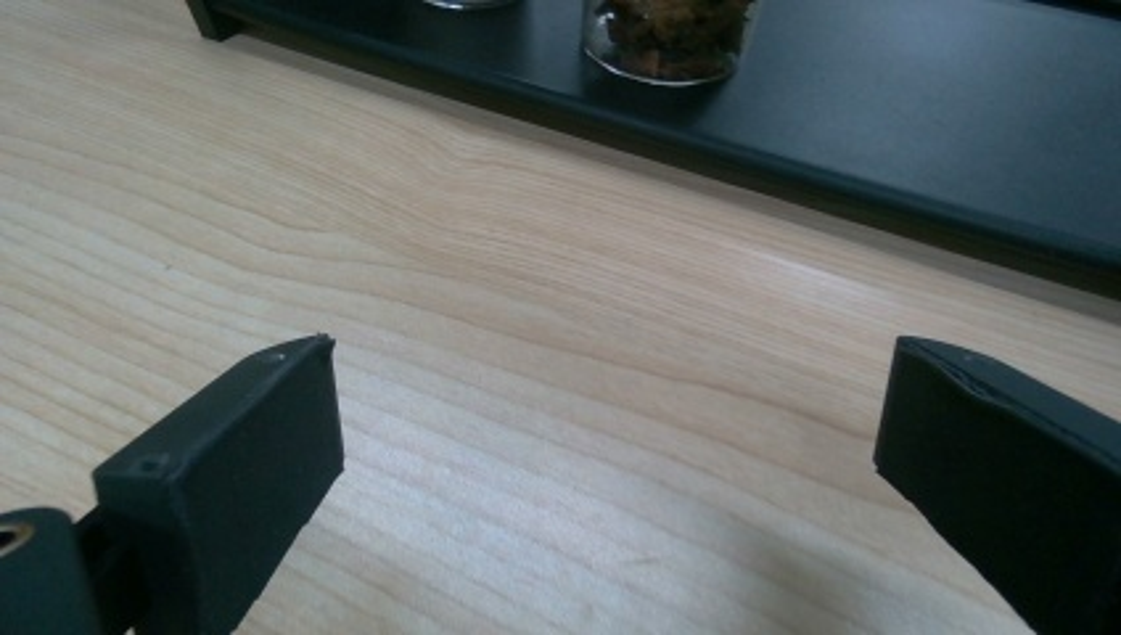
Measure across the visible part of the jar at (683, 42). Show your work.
Physical size: about 5.7 cm
Edge pixels: (582, 42), (741, 42)
Apparent size = 741 - 582 = 159 px
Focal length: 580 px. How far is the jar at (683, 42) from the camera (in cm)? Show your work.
Distance from the camera = focal length * physical size / apparent size = 580 * 5.7 / 159 = 20.8 cm
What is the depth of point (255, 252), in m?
0.16
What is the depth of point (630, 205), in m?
0.18
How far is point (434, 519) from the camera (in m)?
0.12
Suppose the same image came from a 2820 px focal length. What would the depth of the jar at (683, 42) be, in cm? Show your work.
Distance from the camera = focal length * physical size / apparent size = 2820 * 5.7 / 159 = 101.1 cm
